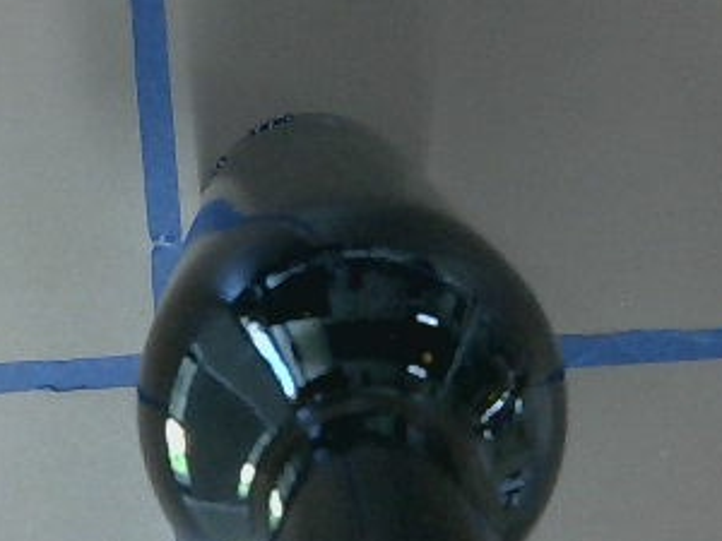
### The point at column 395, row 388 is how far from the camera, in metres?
0.17 m

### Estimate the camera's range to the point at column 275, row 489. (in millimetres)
156 mm

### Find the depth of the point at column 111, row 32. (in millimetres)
312 mm

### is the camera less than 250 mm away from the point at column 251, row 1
No

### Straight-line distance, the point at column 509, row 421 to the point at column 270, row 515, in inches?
2 in

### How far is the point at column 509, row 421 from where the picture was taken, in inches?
7 in

